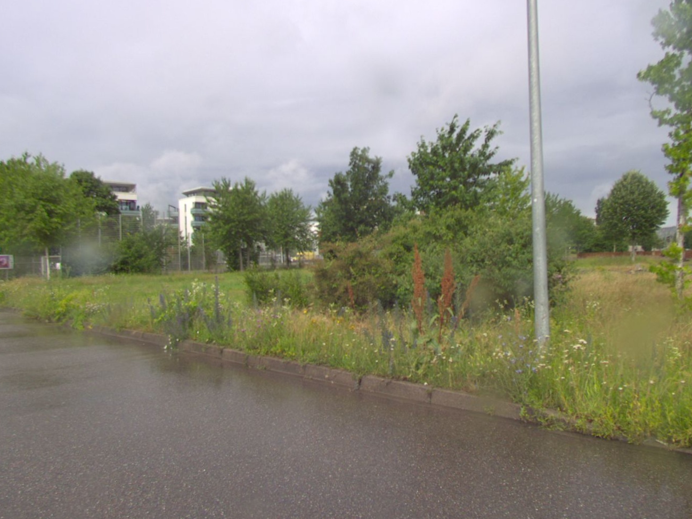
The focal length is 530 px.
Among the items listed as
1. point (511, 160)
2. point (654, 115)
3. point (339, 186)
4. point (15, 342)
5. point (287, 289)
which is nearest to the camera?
point (654, 115)

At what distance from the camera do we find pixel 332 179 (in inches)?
1487

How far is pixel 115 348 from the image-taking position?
1149cm

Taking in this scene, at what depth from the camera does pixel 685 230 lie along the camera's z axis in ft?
24.5

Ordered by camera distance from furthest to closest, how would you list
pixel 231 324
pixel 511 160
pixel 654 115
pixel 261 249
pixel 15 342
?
pixel 261 249 → pixel 511 160 → pixel 15 342 → pixel 231 324 → pixel 654 115

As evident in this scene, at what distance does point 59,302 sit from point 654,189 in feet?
143

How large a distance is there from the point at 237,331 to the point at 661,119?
7246mm

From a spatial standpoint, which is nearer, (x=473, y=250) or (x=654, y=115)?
(x=654, y=115)

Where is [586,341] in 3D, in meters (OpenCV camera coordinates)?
(2.54, 0.84, 5.61)

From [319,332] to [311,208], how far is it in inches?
2344

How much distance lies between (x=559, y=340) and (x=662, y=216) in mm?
43429

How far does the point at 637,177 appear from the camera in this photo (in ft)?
143

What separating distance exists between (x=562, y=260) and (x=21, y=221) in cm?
3200

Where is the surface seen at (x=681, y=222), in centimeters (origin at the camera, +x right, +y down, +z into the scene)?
(474, -51, 752)

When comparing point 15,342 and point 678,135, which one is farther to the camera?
point 15,342

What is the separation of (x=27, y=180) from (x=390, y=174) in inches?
1023

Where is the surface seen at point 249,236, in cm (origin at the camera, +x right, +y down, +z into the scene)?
(-886, -209, 4872)

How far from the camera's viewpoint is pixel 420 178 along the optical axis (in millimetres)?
16898

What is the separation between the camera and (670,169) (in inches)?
295

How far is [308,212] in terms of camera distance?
67056 mm

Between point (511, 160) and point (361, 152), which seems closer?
point (511, 160)

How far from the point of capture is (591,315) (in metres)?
7.84

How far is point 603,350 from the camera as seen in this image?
22.3ft
